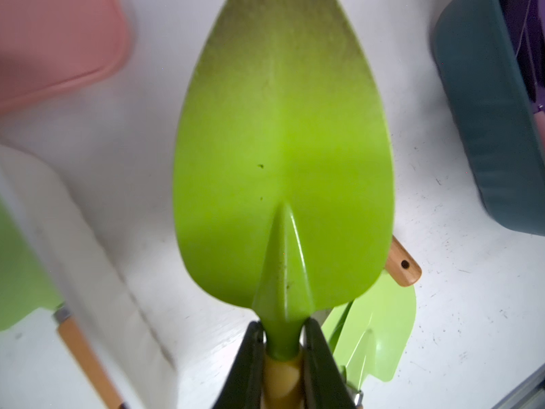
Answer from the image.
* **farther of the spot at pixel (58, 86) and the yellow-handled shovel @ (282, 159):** The spot at pixel (58, 86)
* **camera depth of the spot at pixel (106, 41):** 174 mm
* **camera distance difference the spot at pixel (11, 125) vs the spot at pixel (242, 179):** 102 mm
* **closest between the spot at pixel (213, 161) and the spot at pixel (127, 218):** The spot at pixel (213, 161)
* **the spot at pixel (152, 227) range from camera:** 182 mm
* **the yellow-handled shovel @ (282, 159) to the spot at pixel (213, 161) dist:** 20 mm
